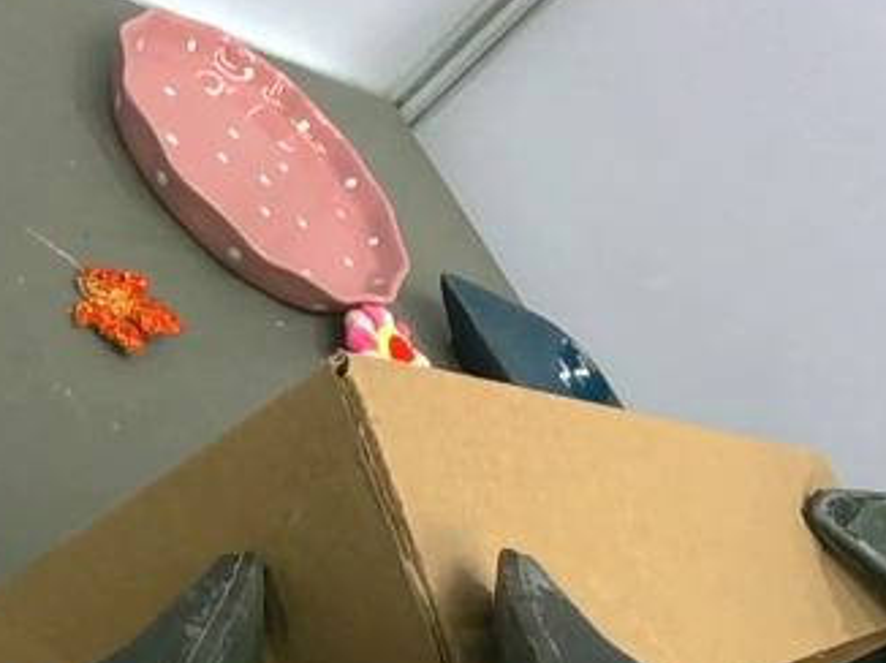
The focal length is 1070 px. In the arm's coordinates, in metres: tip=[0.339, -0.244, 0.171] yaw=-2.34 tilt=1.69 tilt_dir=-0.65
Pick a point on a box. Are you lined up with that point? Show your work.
Box: pixel (381, 485)
Spot straight below the gripper: (373, 581)
Error right in the picture ≈ -0.011 m
Error up in the picture ≈ 0.002 m
Picture right, in the arm's axes = (cos(yaw), sin(yaw)) = (cos(-2.34), sin(-2.34)) = (-0.696, -0.718)
Picture up, in the arm's axes = (-sin(yaw), cos(yaw)) = (0.718, -0.696)
Move = error right × picture right + error up × picture up = -0.011 × (-0.696, -0.718) + 0.002 × (0.718, -0.696) = (0.009, 0.007) m
Target = tip + move = (0.339, -0.244) + (0.009, 0.007) = (0.348, -0.237) m
Distance to move = √(0.009² + 0.007²) = 0.011 m
Lined up (within 0.02 m)? 0.011 < 0.02, so yes
